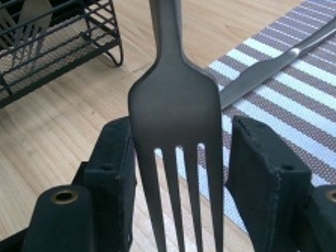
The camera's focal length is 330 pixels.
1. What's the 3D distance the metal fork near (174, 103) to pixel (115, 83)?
21.5 cm
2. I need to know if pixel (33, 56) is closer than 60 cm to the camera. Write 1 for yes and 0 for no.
1
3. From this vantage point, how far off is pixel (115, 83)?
28.7 cm
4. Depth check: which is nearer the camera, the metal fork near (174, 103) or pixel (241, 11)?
The metal fork near (174, 103)
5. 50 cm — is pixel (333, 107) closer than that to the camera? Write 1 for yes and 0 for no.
1
